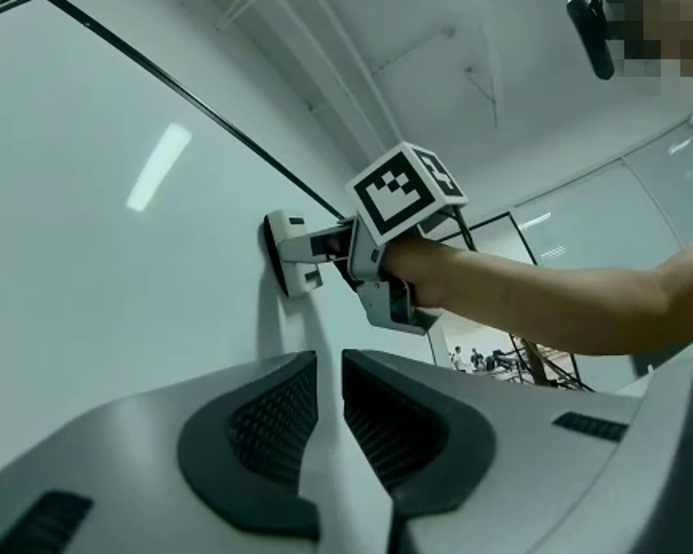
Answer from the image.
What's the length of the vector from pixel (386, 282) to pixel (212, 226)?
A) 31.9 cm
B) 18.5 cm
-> B
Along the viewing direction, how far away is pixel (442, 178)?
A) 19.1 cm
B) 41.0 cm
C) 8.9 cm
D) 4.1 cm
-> A
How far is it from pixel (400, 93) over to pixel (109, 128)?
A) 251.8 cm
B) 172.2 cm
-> A
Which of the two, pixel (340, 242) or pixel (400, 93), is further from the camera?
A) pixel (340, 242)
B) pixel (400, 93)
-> B
